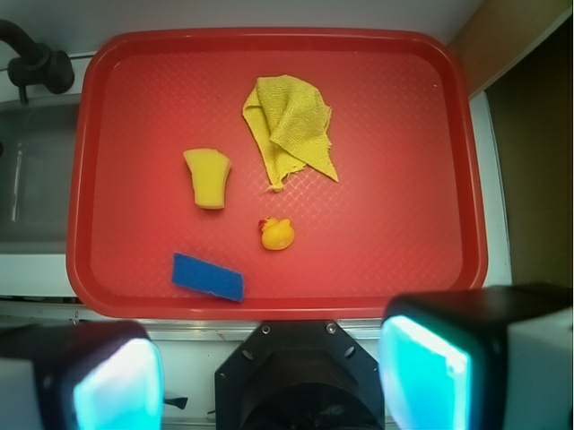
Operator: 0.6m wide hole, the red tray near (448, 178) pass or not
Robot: yep
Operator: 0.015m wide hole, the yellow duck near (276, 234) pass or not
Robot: nope
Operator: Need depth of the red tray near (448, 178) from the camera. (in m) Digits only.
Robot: 0.306
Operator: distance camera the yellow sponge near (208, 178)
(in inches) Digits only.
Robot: 11.1
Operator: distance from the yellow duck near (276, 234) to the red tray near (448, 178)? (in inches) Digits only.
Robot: 7.6
